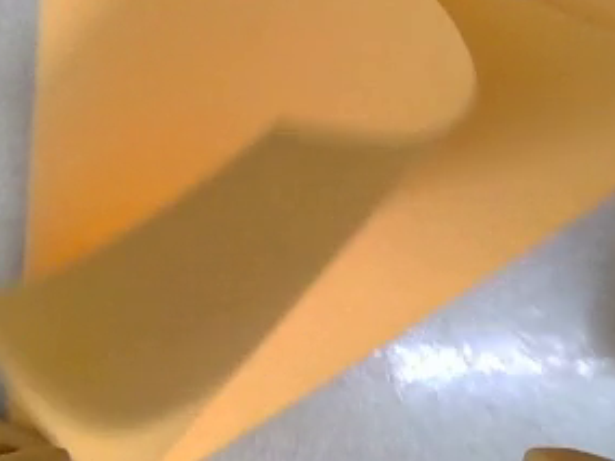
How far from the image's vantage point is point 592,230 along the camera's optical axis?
96 mm

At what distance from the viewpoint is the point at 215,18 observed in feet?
0.342

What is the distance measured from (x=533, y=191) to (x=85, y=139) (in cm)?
6.5

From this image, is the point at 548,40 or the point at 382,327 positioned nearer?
the point at 548,40

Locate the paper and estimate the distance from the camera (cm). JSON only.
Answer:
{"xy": [237, 163], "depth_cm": 11.1}

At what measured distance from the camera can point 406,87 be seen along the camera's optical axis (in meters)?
0.096

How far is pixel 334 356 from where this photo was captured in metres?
0.121

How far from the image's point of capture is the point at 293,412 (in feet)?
0.441

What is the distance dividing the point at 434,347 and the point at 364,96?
36 mm

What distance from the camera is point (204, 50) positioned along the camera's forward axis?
4.22 inches

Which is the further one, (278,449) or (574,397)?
(278,449)

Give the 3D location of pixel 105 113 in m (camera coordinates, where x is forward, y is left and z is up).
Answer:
(0.121, 0.029, 0.017)

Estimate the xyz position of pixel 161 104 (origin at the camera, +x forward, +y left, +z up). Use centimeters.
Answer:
(11.4, 2.0, 1.7)

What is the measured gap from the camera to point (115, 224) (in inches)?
5.09

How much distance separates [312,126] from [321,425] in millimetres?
51

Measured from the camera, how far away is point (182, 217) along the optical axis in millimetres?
117

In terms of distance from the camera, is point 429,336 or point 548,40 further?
point 429,336
